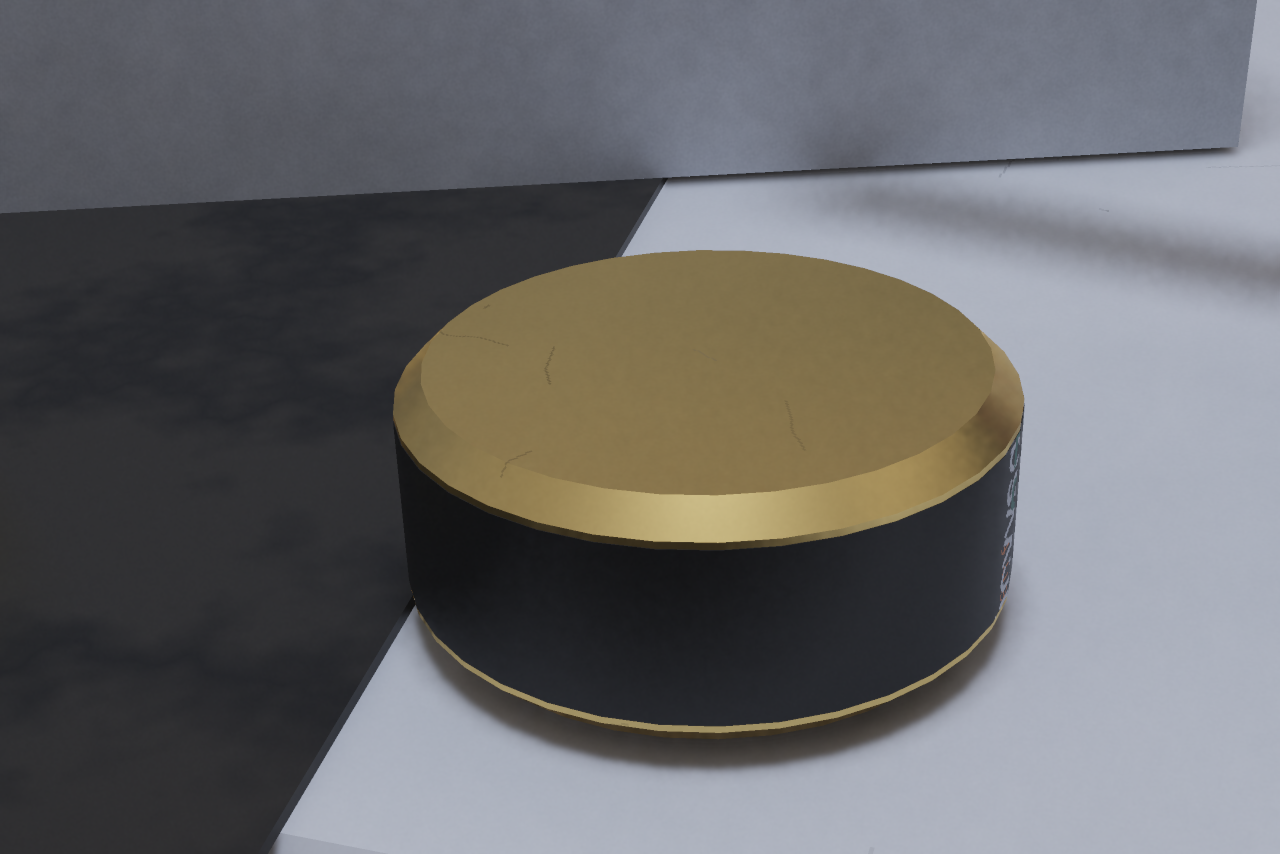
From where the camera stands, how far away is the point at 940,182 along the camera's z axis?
410mm

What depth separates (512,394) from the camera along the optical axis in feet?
0.768

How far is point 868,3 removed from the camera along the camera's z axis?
1.305 ft

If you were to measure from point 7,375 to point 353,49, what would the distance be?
0.367 feet

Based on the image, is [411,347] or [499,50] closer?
[411,347]

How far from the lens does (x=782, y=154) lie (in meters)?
0.412

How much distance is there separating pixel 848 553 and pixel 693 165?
0.214 metres

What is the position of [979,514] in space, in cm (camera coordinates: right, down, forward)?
(4.2, 1.1, 22.3)

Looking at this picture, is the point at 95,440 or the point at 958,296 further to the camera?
the point at 958,296

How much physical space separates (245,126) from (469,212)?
0.054m

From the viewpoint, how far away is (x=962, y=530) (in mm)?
221

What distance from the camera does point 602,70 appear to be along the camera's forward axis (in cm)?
40.0

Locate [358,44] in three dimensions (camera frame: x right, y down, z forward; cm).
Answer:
(-6.1, -8.4, 39.2)

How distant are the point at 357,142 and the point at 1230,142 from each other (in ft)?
0.662

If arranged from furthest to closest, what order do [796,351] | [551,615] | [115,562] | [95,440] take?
[95,440] → [115,562] → [796,351] → [551,615]

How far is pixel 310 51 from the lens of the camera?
0.392 m

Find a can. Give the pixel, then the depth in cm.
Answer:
(709, 490), 21.0 cm

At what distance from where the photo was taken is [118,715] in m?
0.233
